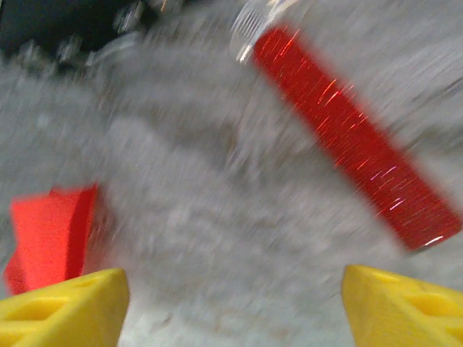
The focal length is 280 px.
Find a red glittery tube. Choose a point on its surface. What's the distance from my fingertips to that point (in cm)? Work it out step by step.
Where the fingertips would meet: at (235, 280), depth ≈ 9.3 cm
Red glittery tube: at (420, 216), depth ≈ 15.7 cm
Ahead = object depth - fingertip depth = 15.7 - 9.3 = 6.4 cm
Right of the fingertips ≈ 10.5 cm
Down from the fingertips ≈ -1.1 cm
Distance = √(ahead² + right² + down²) = √(6.4² + 10.5² + (-1.1)²) = 12.3 cm
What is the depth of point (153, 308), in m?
0.247
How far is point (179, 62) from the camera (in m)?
0.309
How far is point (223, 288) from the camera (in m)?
0.226
